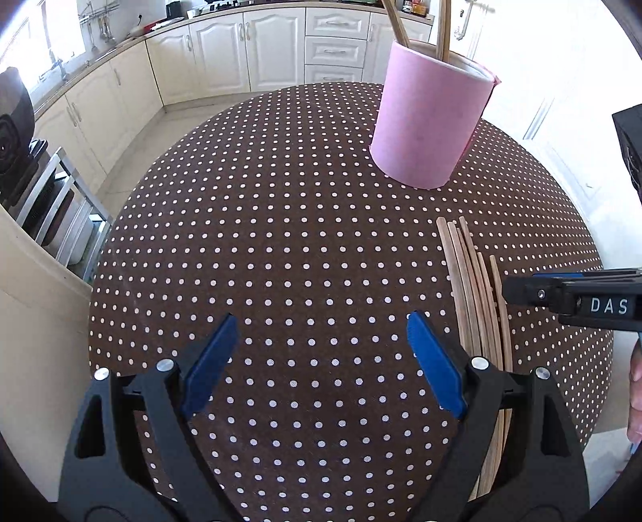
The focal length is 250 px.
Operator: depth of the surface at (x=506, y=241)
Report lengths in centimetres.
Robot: about 17.5 centimetres
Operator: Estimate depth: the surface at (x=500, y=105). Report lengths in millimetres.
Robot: about 418 millimetres
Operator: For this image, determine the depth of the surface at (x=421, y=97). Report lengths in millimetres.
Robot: about 138 millimetres
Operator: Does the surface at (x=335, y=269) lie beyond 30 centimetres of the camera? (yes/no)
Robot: no
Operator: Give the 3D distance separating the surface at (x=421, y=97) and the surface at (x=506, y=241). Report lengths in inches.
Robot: about 5.5 inches
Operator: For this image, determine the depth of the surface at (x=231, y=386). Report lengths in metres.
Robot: about 0.122 metres
